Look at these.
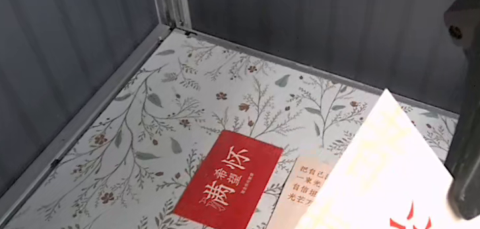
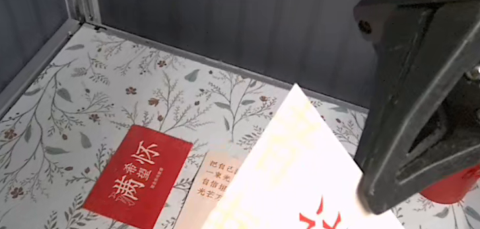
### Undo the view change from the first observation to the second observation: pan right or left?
Left

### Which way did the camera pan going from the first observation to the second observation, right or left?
Right

